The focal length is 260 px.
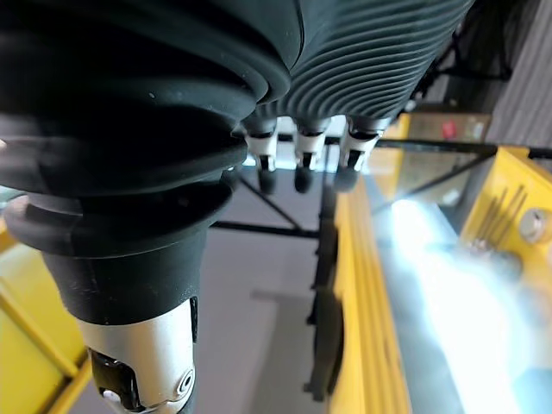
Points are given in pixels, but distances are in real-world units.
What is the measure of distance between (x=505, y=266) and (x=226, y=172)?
0.847 m

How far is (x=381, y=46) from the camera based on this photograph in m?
0.077

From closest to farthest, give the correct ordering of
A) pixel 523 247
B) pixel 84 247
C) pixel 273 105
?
pixel 84 247
pixel 273 105
pixel 523 247

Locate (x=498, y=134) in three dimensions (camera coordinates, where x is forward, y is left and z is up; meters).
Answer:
(1.000, -0.881, 0.326)

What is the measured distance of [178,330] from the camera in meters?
0.079

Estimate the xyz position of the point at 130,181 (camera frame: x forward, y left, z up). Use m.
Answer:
(0.047, 0.025, 0.007)

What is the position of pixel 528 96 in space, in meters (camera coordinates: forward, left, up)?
(0.875, -0.883, 0.423)

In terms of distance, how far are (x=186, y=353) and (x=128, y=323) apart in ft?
0.096

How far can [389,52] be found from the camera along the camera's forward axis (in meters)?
0.080

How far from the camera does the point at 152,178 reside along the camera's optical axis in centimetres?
4.9

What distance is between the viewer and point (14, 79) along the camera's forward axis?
1.51 inches

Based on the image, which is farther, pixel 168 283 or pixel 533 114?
pixel 533 114

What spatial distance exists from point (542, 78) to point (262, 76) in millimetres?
1237

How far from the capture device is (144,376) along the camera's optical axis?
8.0cm

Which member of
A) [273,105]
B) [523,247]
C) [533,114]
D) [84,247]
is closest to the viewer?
[84,247]

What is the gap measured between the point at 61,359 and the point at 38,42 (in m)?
0.865

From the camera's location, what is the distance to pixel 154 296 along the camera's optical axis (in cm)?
6.5

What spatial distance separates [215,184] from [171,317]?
1.56 inches

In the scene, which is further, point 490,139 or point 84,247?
point 490,139

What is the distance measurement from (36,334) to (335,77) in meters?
0.788

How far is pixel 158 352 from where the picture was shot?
0.077 metres

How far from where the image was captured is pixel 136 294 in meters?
0.063

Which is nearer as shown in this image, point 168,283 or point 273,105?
point 168,283
